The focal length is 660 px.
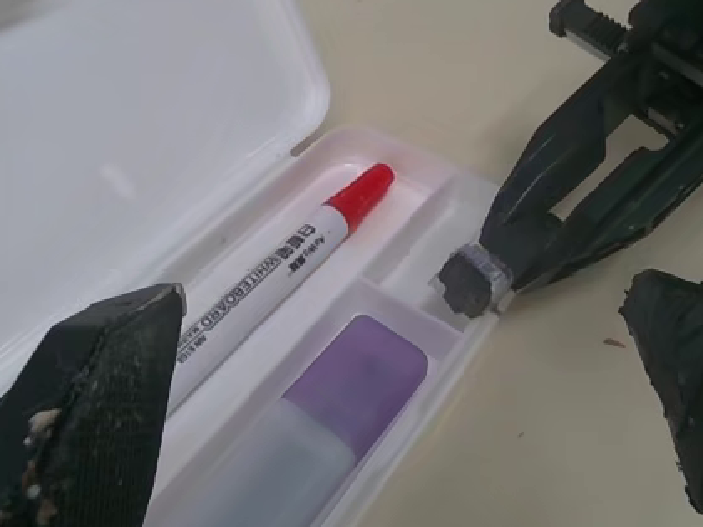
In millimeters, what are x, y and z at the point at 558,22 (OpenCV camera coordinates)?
(69, -81, 219)

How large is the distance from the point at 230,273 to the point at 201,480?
7.0 centimetres

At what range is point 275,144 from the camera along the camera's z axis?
24.0 centimetres

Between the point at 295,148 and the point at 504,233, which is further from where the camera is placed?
the point at 295,148

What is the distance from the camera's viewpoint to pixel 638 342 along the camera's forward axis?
0.105 meters

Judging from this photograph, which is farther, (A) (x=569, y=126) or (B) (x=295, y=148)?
(B) (x=295, y=148)

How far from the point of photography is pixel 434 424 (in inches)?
7.57

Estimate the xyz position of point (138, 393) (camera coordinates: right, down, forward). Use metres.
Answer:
(-0.026, 0.016, 0.083)

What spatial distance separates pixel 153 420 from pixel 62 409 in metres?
0.026

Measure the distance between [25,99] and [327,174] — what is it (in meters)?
0.114

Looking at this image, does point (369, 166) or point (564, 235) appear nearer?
point (564, 235)

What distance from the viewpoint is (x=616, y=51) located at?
0.643ft

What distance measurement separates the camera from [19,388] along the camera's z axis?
0.068 meters

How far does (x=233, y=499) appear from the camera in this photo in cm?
17.5

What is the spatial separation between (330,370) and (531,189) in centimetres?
8.0

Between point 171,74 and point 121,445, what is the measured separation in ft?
0.495

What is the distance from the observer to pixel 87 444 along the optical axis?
6.7 centimetres

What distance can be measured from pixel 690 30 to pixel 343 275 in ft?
0.413

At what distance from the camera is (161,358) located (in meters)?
0.094

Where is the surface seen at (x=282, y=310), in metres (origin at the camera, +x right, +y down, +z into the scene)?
(-0.022, 0.015, 0.215)

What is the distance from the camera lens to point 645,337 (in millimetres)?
101
